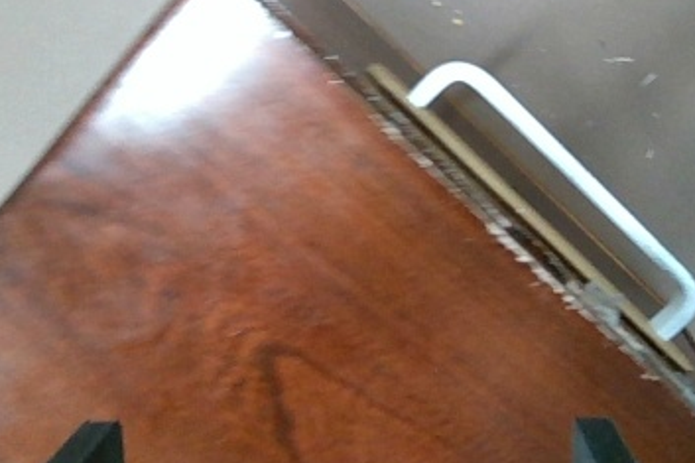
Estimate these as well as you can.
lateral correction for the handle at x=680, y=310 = Right: 14 cm.
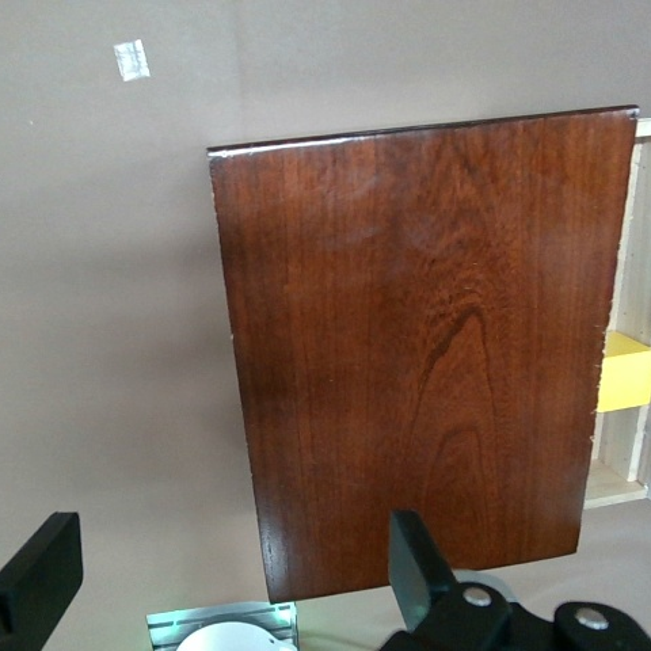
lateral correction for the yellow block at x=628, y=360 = Right: 29 cm.
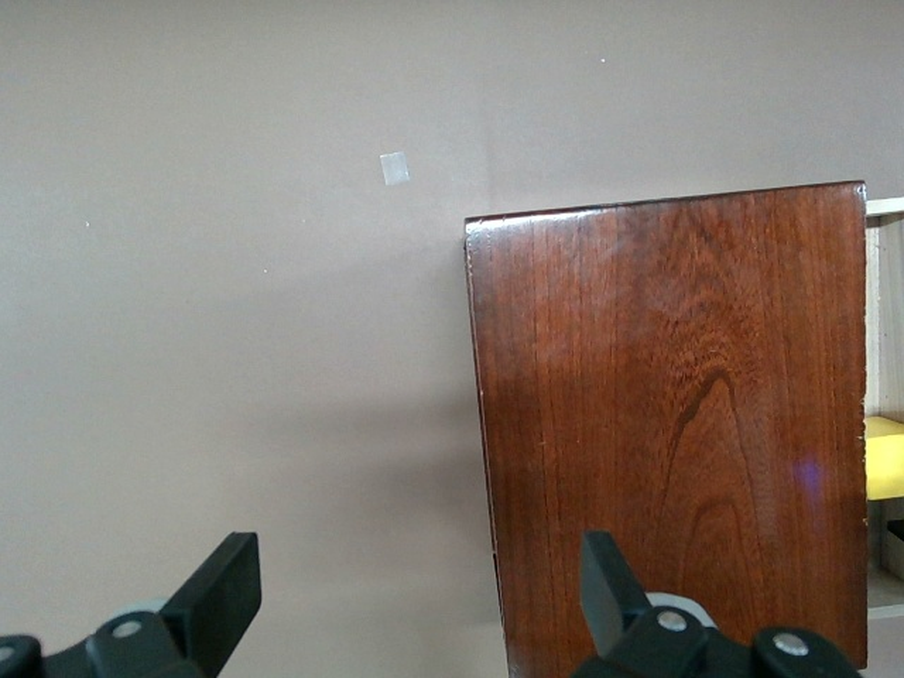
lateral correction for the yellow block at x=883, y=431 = Right: 34 cm.
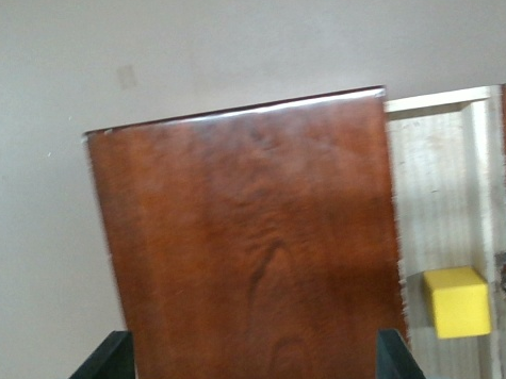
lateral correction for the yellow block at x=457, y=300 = Right: 17 cm.
